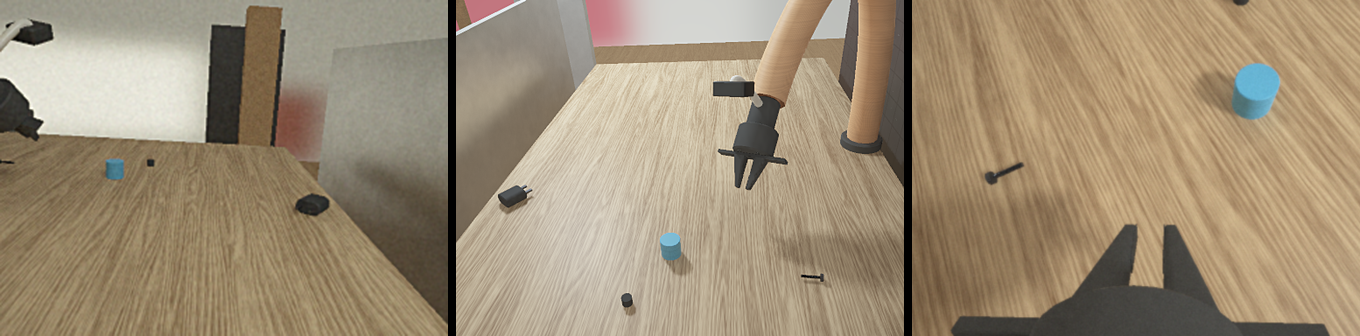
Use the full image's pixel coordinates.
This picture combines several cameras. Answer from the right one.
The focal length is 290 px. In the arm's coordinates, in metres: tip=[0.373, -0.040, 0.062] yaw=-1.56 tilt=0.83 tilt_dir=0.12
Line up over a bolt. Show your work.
Bolt: pixel (994, 177)
Where the gripper would land if lowered vertically: (1169, 243)
Gap right in the picture ≈ -0.157 m
Gap up in the picture ≈ 0.056 m
Picture right, in the arm's axes = (cos(yaw), sin(yaw)) = (cos(-1.56), sin(-1.56)) = (0.011, -1.000)
Picture up, in the arm's axes = (-sin(yaw), cos(yaw)) = (1.000, 0.011)
Move = gap right × picture right + gap up × picture up = -0.157 × (0.011, -1.000) + 0.056 × (1.000, 0.011) = (0.054, 0.158) m
New position = tip + move = (0.373, -0.040) + (0.054, 0.158) = (0.427, 0.118) m
Distance to move = √(0.054² + 0.158²) = 0.167 m
Already lined up (within 0.02 m)? 0.167 ≥ 0.02, so no
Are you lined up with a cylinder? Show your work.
Cylinder: pixel (1254, 91)
Where the gripper would land if lowered vertically: (1169, 243)
Gap right in the picture ≈ 0.069 m
Gap up in the picture ≈ 0.113 m
Picture right, in the arm's axes = (cos(yaw), sin(yaw)) = (cos(-1.56), sin(-1.56)) = (0.011, -1.000)
Picture up, in the arm's axes = (-sin(yaw), cos(yaw)) = (1.000, 0.011)
Move = gap right × picture right + gap up × picture up = 0.069 × (0.011, -1.000) + 0.113 × (1.000, 0.011) = (0.114, -0.068) m
New position = tip + move = (0.373, -0.040) + (0.114, -0.068) = (0.487, -0.108) m
Distance to move = √(0.114² + (-0.068)²) = 0.133 m
Lined up (within 0.02 m)? 0.133 ≥ 0.02, so no
